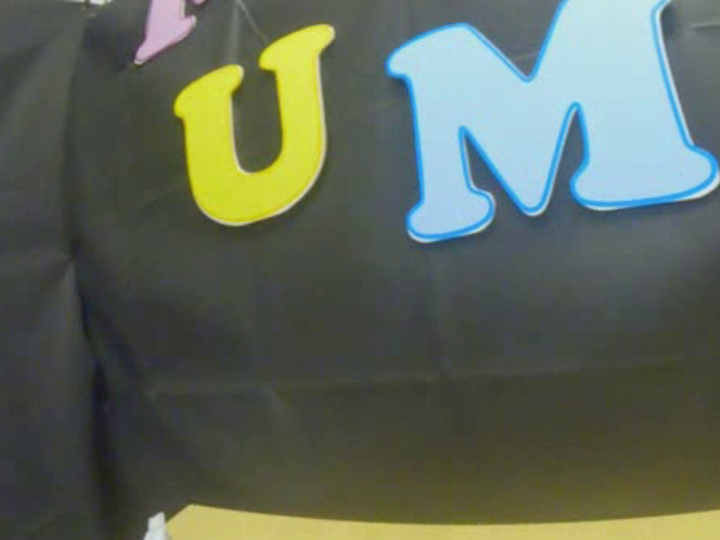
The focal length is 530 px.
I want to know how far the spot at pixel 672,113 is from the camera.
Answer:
about 44.0 cm
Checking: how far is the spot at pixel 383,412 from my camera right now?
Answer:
about 64.7 cm
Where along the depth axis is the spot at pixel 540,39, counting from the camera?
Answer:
about 53.0 cm
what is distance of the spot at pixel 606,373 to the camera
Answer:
about 48.6 cm
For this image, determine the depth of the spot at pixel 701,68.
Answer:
about 42.0 cm
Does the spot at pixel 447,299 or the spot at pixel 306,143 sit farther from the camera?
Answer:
the spot at pixel 306,143
